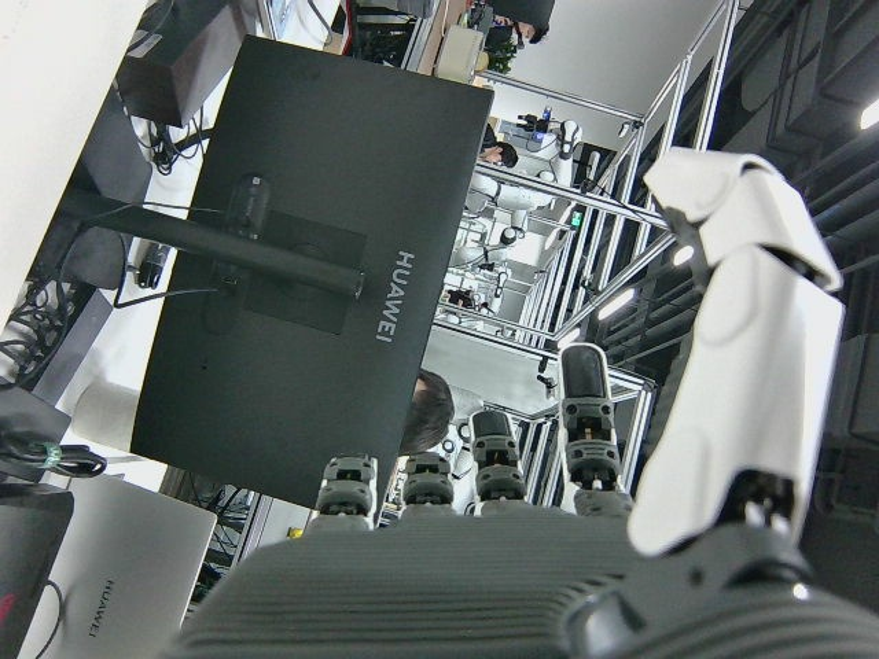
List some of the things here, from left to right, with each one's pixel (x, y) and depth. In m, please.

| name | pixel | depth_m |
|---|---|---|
| black cable | [26, 449] | 0.644 |
| white cylindrical object | [105, 412] | 0.834 |
| silver laptop | [127, 566] | 0.822 |
| black box | [166, 78] | 0.694 |
| black cable | [166, 151] | 0.842 |
| black monitor | [366, 166] | 0.754 |

